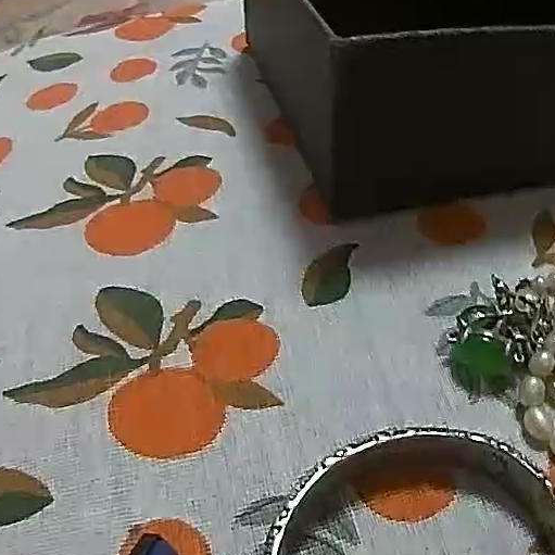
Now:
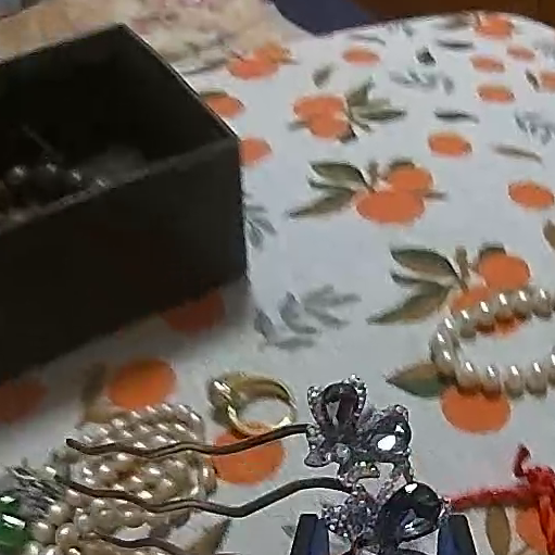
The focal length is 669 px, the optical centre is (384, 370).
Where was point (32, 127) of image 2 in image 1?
out of view
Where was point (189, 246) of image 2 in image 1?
out of view
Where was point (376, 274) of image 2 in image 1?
out of view
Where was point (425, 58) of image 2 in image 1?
out of view
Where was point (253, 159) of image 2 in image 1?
out of view
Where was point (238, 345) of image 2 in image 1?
out of view
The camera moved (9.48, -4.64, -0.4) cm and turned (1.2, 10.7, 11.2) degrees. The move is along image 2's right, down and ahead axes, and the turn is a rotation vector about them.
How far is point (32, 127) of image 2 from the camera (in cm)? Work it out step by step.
Match in image 1: out of view, so can't triangulate
Estimated depth ≈ 25.1 cm
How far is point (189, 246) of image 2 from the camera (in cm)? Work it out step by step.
Match in image 1: out of view, so can't triangulate
Estimated depth ≈ 20.6 cm
